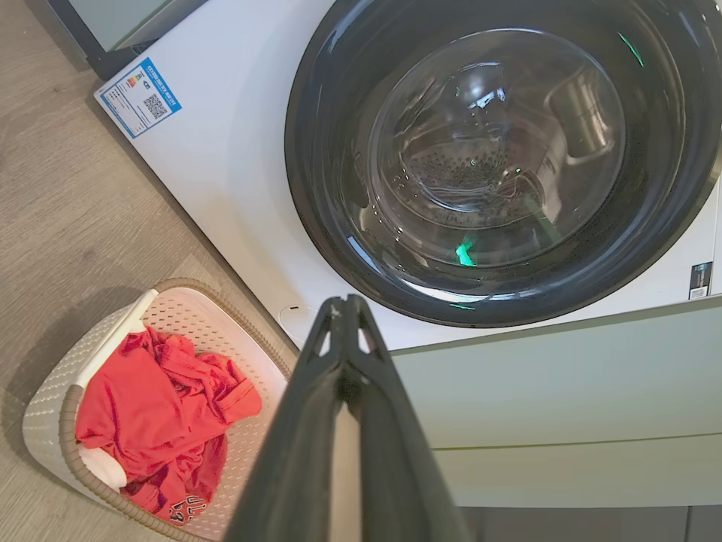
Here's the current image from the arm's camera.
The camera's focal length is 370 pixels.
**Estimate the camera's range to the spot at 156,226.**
55.9 cm

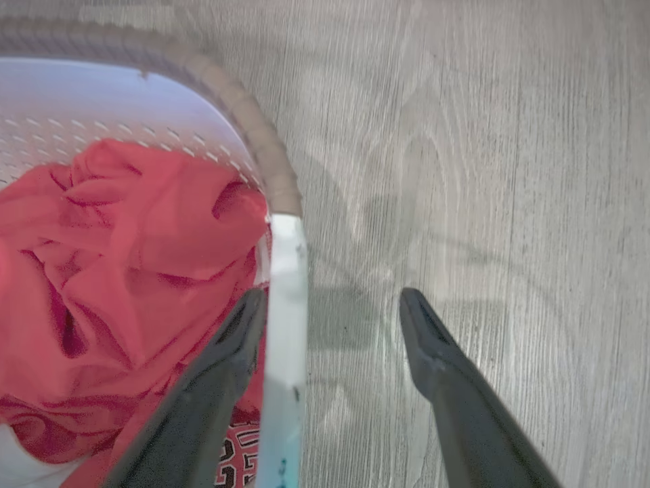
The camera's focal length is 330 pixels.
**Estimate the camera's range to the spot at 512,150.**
24.5 cm

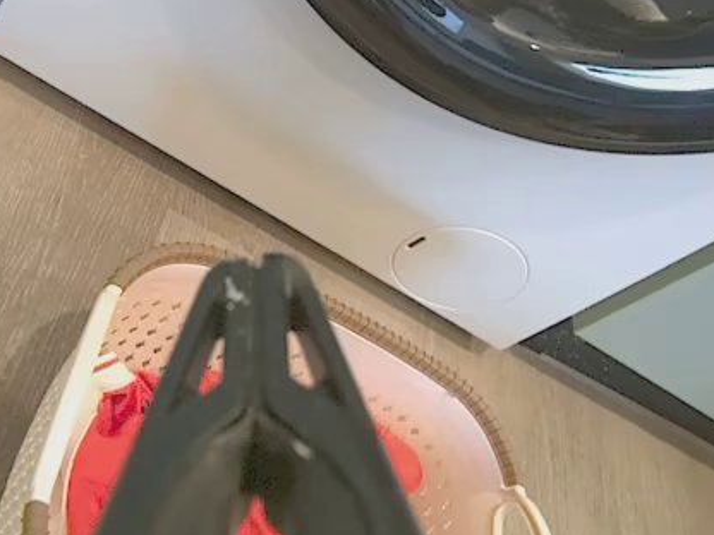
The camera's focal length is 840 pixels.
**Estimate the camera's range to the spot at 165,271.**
45.7 cm

